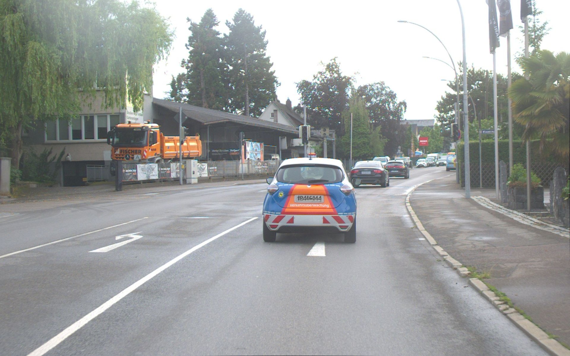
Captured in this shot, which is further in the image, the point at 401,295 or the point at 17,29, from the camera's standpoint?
the point at 17,29

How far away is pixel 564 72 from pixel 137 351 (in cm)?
1754

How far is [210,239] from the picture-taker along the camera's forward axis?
18.0m

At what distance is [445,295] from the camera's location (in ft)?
36.2

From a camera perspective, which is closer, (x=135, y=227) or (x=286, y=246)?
(x=286, y=246)

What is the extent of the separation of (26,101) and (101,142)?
664 inches

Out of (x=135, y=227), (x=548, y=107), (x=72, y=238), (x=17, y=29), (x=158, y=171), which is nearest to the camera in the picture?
(x=72, y=238)

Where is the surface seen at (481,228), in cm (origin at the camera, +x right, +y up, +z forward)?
(394, -107, 2018)

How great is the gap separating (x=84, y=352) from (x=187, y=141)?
52.5 metres

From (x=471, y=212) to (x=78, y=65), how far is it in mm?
26386

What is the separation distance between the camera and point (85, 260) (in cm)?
1454

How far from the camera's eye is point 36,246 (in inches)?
655

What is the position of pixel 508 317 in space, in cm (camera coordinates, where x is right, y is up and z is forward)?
(213, -134, 958)

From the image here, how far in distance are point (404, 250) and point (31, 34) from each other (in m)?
32.6

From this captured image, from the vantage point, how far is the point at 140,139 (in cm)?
5618

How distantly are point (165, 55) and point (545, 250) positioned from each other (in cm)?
3841

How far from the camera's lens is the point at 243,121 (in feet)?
255

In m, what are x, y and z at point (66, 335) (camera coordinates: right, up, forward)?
(-1.79, -1.32, 8.39)

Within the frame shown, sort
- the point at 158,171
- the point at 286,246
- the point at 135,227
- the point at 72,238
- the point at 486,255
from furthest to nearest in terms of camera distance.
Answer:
1. the point at 158,171
2. the point at 135,227
3. the point at 72,238
4. the point at 286,246
5. the point at 486,255

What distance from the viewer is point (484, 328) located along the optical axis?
902 cm

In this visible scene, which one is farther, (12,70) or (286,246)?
(12,70)

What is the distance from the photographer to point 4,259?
14.4m

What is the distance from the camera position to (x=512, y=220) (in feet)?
73.4
